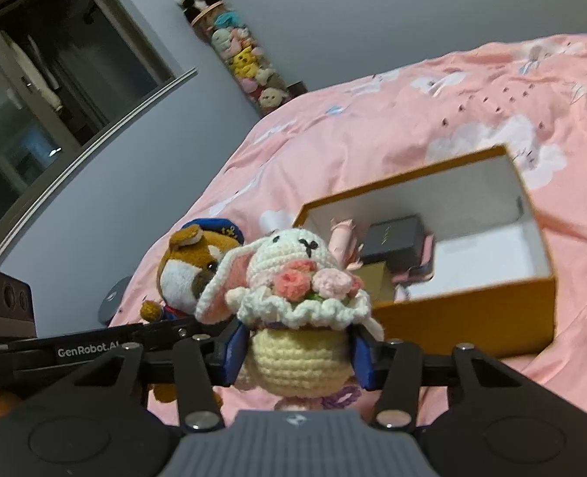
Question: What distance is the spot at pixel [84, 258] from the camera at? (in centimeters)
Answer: Approx. 123.0 cm

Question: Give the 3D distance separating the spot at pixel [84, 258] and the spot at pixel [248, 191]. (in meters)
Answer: Approx. 1.046 m

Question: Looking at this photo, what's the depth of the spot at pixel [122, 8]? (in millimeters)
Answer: Approx. 1473 mm

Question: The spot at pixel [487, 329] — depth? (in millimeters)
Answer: Approx. 213 mm

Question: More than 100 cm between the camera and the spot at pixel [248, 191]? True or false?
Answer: False

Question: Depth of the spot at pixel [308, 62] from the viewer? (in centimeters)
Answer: Approx. 196.0 cm

